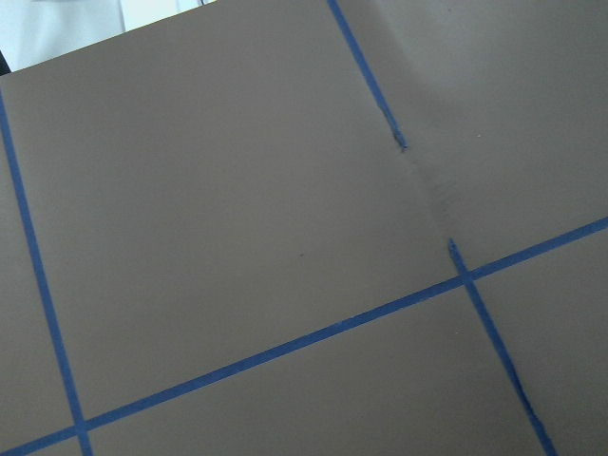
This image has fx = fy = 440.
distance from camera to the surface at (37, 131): 50.0 cm
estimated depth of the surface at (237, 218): 46.5 cm
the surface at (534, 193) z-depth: 45.6 cm
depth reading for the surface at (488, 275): 43.9 cm
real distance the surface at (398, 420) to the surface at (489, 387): 9.2 cm
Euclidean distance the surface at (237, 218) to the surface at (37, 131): 25.6 cm
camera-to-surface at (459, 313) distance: 43.2 cm
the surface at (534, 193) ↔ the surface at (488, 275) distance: 10.1 cm
